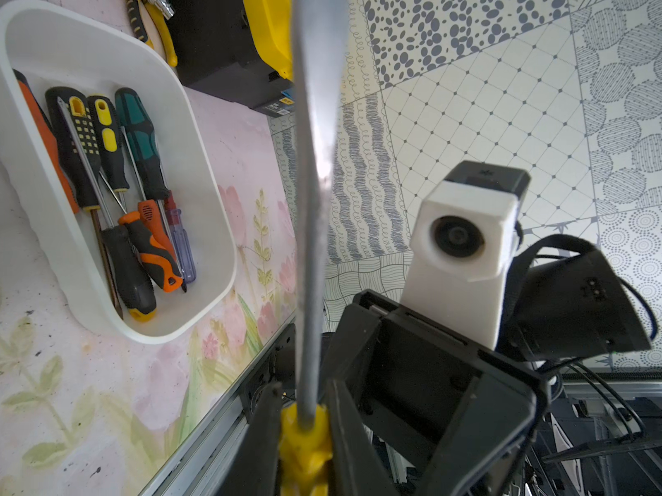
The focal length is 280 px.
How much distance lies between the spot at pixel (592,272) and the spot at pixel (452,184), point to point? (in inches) around 4.5 in
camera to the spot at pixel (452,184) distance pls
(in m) around 0.128 m
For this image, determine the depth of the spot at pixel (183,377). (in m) around 0.304 m
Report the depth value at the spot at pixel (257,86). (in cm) around 44.1 cm
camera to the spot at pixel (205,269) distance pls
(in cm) around 32.5 cm
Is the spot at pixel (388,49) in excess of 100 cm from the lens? no
